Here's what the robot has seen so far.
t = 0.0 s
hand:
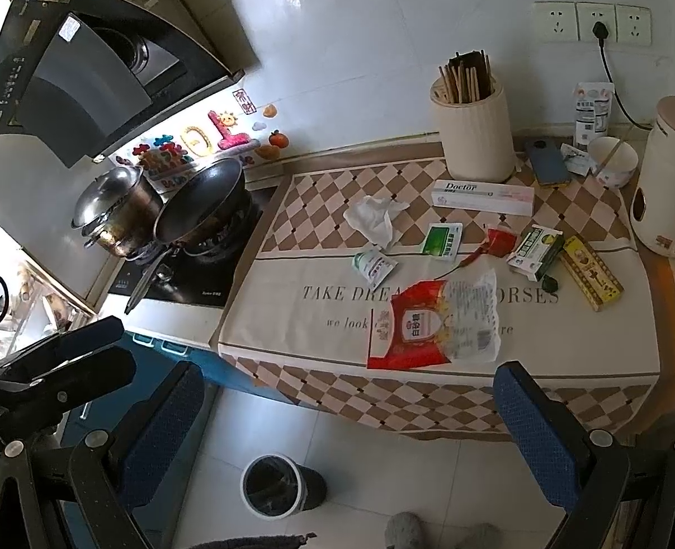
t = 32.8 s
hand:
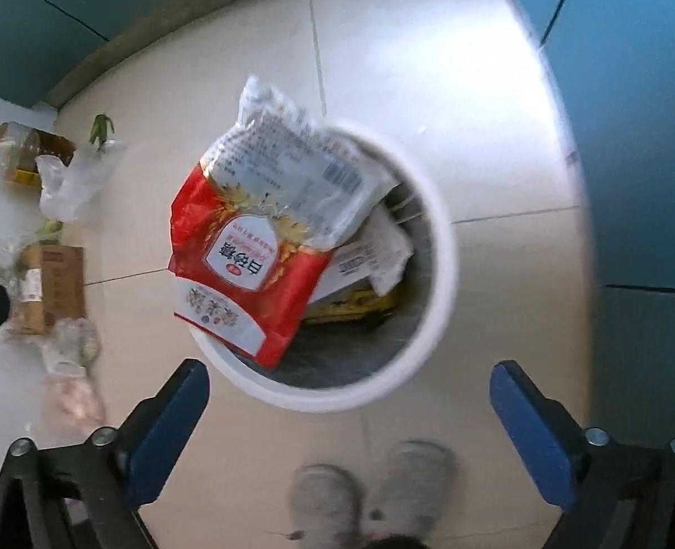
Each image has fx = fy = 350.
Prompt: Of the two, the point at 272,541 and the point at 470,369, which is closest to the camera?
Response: It's the point at 470,369.

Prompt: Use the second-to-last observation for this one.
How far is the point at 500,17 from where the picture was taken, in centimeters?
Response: It's roughly 45.5 centimeters from the lens.

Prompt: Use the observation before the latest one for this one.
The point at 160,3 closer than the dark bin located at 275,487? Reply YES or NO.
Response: YES

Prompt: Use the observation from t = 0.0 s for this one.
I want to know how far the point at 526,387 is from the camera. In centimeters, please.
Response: Looks like 9.1 centimeters.

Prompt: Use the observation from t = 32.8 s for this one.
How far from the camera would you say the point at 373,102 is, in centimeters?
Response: It's 47.3 centimeters away.

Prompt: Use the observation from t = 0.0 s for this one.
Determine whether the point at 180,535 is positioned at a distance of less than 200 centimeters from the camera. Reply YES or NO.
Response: YES

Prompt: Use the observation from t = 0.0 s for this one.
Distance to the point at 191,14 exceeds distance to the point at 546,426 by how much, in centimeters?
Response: By about 50.1 centimeters.

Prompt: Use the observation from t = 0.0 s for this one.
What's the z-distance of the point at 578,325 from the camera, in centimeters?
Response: Its depth is about 41.5 centimeters.

